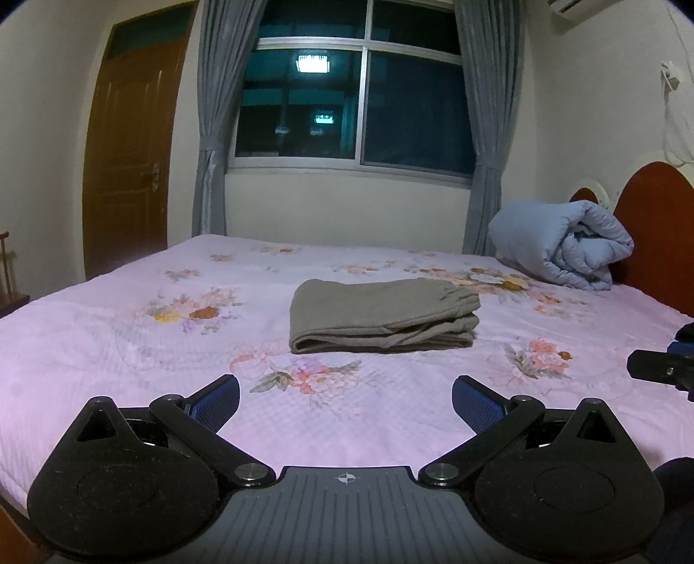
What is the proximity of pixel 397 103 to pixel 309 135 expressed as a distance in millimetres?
610

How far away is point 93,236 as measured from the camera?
71.61 inches

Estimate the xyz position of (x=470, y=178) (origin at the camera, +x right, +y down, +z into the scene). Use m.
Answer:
(0.811, -0.814, 1.908)

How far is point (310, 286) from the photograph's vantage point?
607 mm

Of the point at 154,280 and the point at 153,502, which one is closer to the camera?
the point at 153,502

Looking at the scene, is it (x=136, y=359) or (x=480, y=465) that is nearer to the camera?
(x=480, y=465)

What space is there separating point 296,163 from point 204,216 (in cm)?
64.4

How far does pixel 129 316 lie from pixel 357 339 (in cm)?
41.6

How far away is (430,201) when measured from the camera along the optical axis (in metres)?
1.909

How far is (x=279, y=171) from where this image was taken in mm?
1835

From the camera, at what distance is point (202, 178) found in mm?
1658

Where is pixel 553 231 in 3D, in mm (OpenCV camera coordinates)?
(722, -251, 946)

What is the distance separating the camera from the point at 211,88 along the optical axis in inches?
58.64

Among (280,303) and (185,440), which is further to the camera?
(280,303)

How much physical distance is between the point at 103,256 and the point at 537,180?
10.247ft

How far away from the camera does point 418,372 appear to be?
394mm

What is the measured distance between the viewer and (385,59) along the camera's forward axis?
168.1 cm
